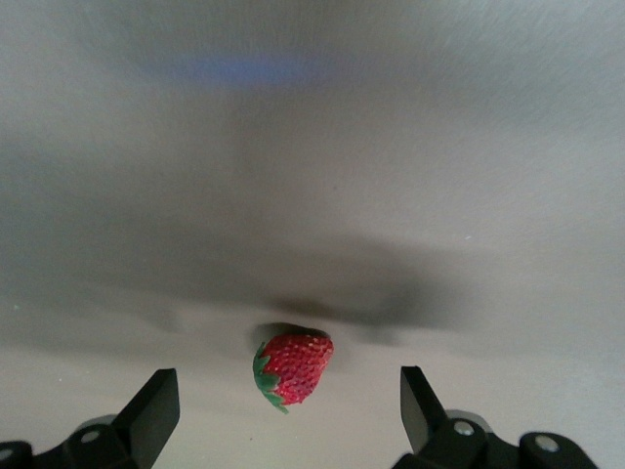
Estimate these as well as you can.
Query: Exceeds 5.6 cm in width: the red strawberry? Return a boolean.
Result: False
